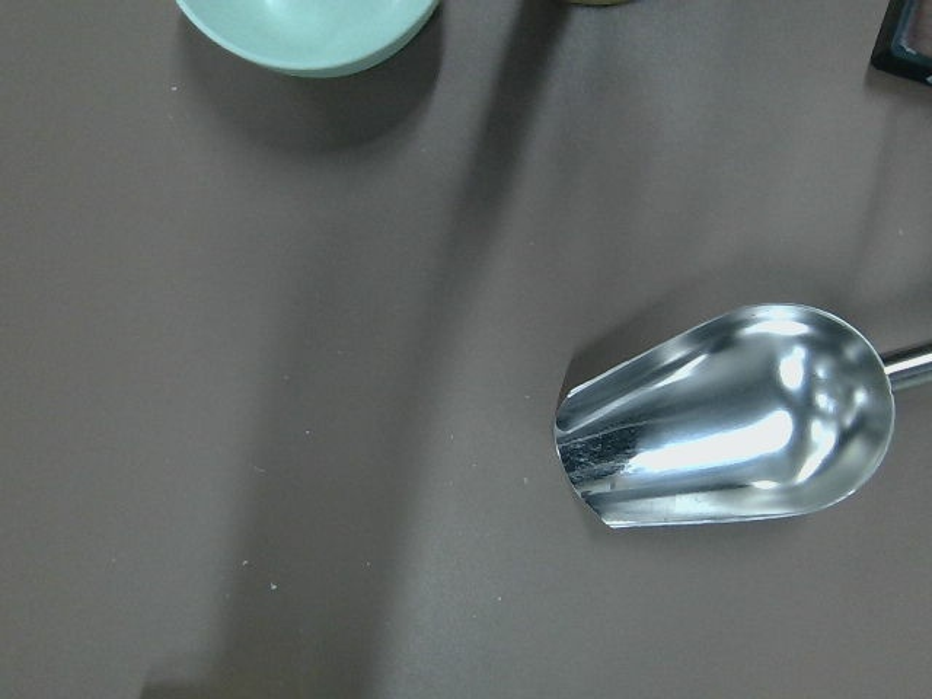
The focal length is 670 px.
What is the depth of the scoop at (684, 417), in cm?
29.8
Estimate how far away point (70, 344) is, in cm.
35.2
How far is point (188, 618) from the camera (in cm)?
35.4
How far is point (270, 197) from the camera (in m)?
0.345
